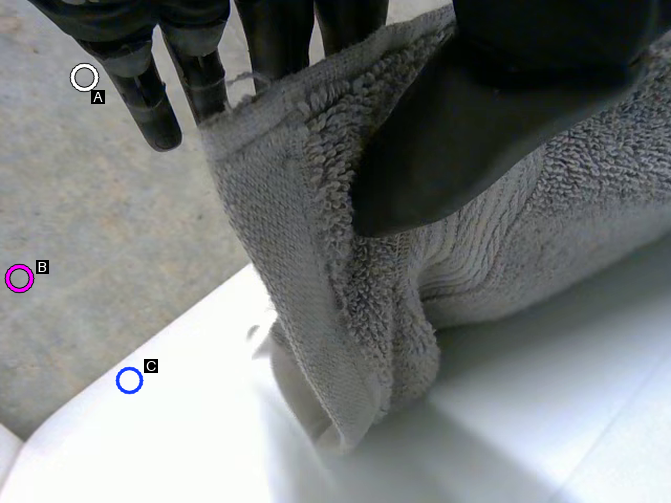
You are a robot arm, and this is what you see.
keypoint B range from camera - 0.521 m.
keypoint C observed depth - 0.509 m.
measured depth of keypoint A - 0.523 m.
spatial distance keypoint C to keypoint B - 0.195 m.
